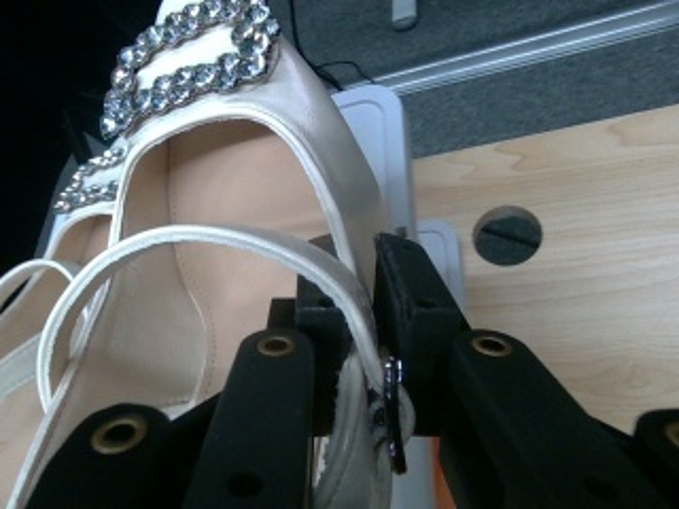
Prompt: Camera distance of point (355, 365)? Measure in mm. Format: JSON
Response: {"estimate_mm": 85}

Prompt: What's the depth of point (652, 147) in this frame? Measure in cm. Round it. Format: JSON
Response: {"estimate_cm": 34}

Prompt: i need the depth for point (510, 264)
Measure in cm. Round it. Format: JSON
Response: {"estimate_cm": 35}

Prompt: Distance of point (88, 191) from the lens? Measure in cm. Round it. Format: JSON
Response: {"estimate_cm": 23}

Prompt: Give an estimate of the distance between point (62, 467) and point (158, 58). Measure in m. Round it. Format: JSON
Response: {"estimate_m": 0.16}

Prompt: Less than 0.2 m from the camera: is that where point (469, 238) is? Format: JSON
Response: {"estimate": false}

